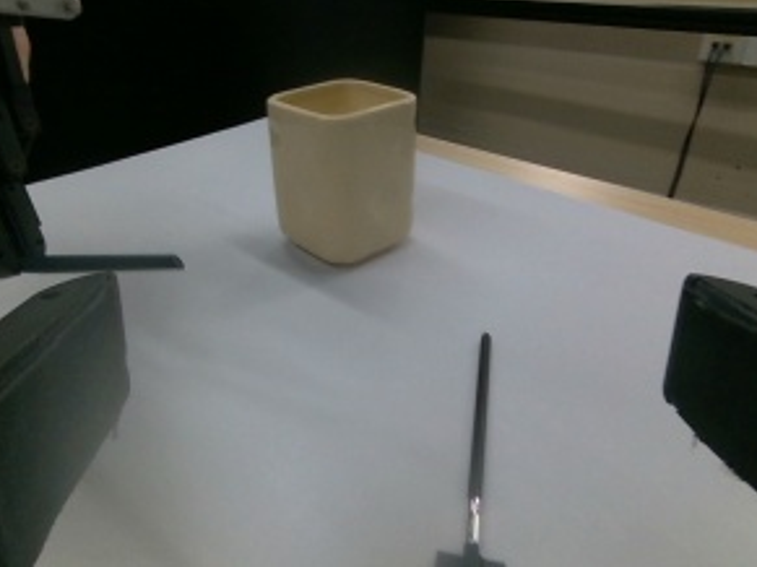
Q1. Not the length, the width: how wide is the cup at [342, 170]? Answer in centimetres. A rough figure will do.
A1. about 10 cm

Q2. Looking at this photo, what's the depth of the cup at [342, 170]? Answer in centimetres. A rough figure will do.
A2. about 36 cm

